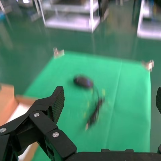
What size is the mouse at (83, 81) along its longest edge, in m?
0.101 m

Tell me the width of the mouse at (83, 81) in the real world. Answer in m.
0.057 m

